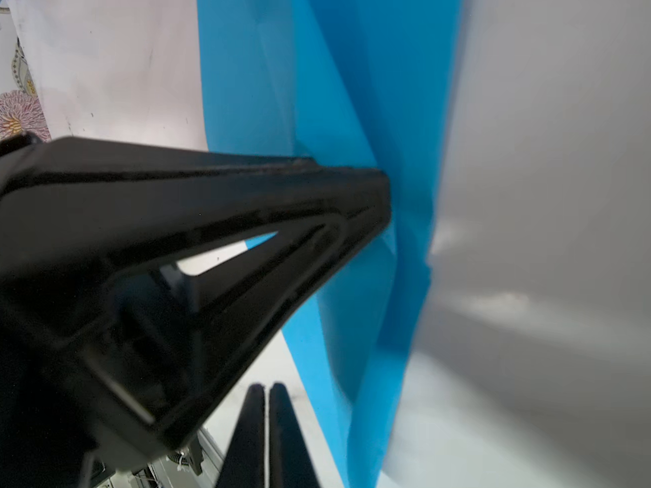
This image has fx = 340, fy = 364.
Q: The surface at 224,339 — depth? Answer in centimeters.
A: about 8cm
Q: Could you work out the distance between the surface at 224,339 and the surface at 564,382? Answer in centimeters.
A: about 7cm
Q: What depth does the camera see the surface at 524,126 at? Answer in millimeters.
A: about 64mm
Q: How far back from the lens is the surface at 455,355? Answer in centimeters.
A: about 10cm
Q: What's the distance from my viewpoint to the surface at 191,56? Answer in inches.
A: about 5in
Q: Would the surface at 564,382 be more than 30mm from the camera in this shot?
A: yes
